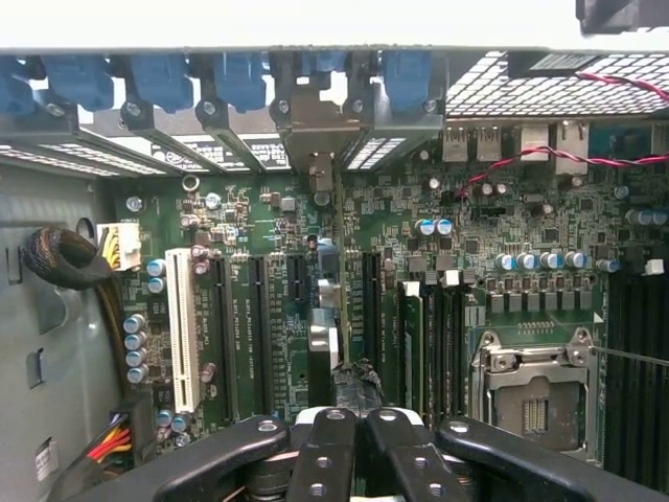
Is the spot at column 589, row 231 more distant from the camera than 50 cm?
=> no
Depth estimate for the spot at column 135, row 91, please. Answer in cm. Use a full sentence.
=> The estimated depth of the spot at column 135, row 91 from the camera is 10.8 cm.
Which is nearest the camera out of the spot at column 208, row 446 and the spot at column 70, row 477? Use a full sentence.
=> The nearer to the camera, of the spot at column 208, row 446 and the spot at column 70, row 477, is the spot at column 208, row 446.
Find the distance between the spot at column 256, row 350 and the camera. Answer in cm. Use a full sentence.
=> The spot at column 256, row 350 is at a depth of 22.7 cm.
How far is it from the spot at column 70, row 477 over to the spot at column 589, row 231 (cm)? Use a full sentence.
=> A string stretched from the spot at column 70, row 477 to the spot at column 589, row 231 would measure 28.5 cm.
